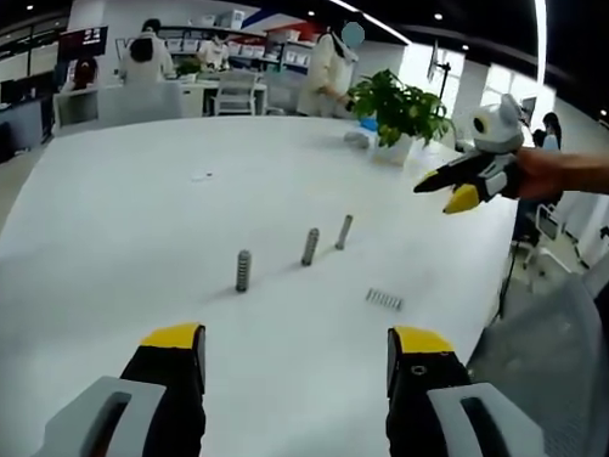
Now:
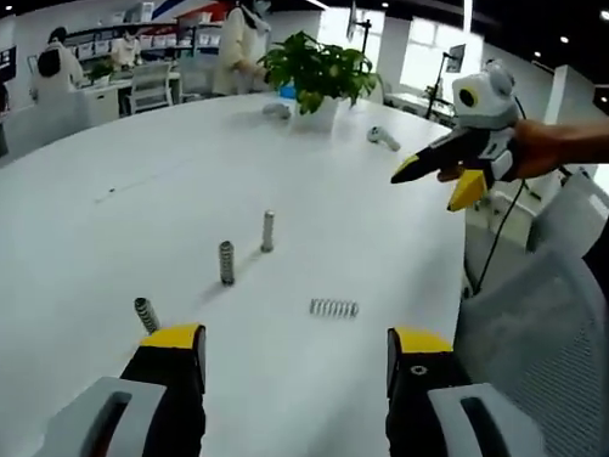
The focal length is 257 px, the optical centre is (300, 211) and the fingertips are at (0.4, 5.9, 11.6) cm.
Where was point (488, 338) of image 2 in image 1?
[506, 357]
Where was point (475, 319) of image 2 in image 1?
[497, 339]
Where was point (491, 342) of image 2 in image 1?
[509, 360]
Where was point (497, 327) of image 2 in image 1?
[513, 347]
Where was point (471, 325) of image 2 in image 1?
[492, 344]
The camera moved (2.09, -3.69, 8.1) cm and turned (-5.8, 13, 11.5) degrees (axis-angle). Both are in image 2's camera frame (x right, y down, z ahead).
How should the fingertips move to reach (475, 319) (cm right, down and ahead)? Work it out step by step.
In image 1: (497, 339)
Lens distortion: large, but it mostly cancels out here
With the camera's turn undone = (497, 339) rotated by (5.8, -13, -11.5) degrees = (427, 265)
Parallax in y = 265 - 319 = -54 px
Pixels from centre = 265 - 211 = 54 px
Depth = (focal length * move down - pixels from centre * move ahead) / parallax = (257 * (-3.69) - 54 * 8.1) / (-54) = (-948.33 - 437.4) / (-54) = -1385.73 / (-54) = 25.7 cm
Right of the camera: about 22.9 cm
Down from the camera: about 14.1 cm
Offset = (right, down, depth) - fingertips = (22.9, 14.1, 25.7) - (0.4, 5.9, 11.6) = (22.5, 8.2, 14.1) cm
Between the fingers? no
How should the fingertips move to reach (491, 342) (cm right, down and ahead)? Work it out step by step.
In image 1: (509, 360)
Lens distortion: too large to triangulate
Depth: about 20.7 cm
Right of the camera: about 22.1 cm
Down from the camera: about 15.1 cm
Offset = (right, down, depth) - fingertips = (22.1, 15.1, 20.7) - (0.4, 5.9, 11.6) = (21.7, 9.2, 9.1) cm
Between the fingers? no
